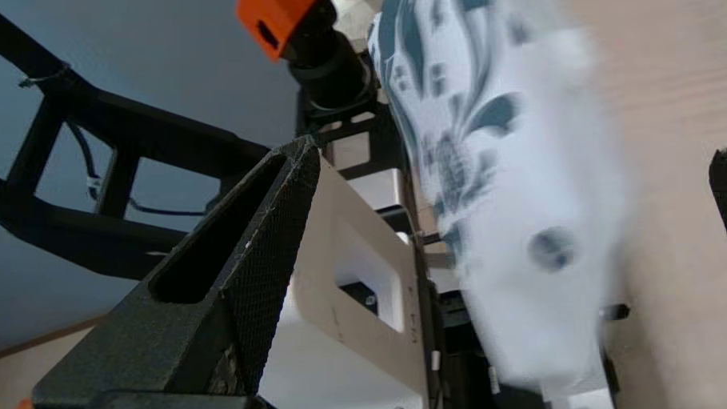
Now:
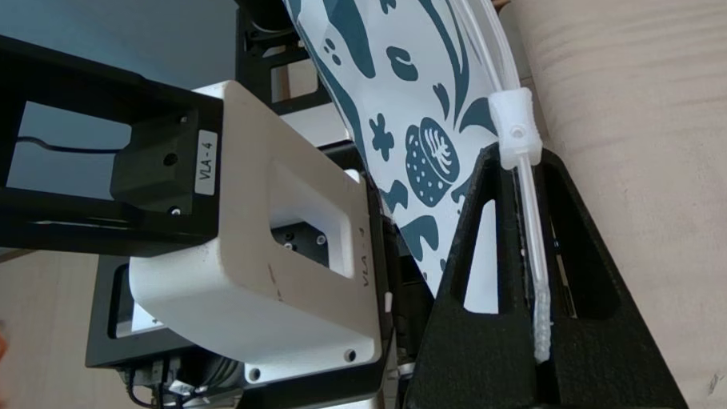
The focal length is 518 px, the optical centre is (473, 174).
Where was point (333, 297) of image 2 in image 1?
[385, 347]
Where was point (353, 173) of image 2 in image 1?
[402, 235]
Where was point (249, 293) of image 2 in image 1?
[315, 331]
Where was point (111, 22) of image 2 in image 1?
[184, 108]
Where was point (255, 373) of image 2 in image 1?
out of view
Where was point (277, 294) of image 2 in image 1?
[339, 335]
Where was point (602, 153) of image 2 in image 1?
[640, 199]
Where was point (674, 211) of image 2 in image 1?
[712, 250]
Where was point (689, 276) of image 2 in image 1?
out of view
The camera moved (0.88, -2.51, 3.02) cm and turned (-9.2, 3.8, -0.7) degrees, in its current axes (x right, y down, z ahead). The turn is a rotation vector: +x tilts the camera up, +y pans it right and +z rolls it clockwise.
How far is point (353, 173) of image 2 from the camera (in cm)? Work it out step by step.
Match in image 1: (402, 235)
Lens distortion: small
With the camera's turn undone = (402, 235) rotated by (9.2, -3.8, 0.7) degrees = (367, 151)
Shift in y = 151 - 173 = -22 px
Pixels from centre = 151 - 174 = -23 px
Depth = (focal length * move down - pixels from centre * move ahead) / shift = (518 * (-2.51) - (-23) * 3.02) / (-22) = (-1300.18 - (-69.46)) / (-22) = -1230.72 / (-22) = 55.9 cm
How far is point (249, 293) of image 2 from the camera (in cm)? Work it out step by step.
Match in image 1: (315, 331)
Lens distortion: small
With the camera's turn undone = (315, 331) rotated by (9.2, -3.8, 0.7) degrees = (281, 244)
Shift in y = 244 - 293 = -49 px
Pixels from centre = 244 - 174 = 70 px
Depth = (focal length * move down - pixels from centre * move ahead) / shift = (518 * (-2.51) - 70 * 3.02) / (-49) = (-1300.18 - 211.4) / (-49) = -1511.58 / (-49) = 30.8 cm
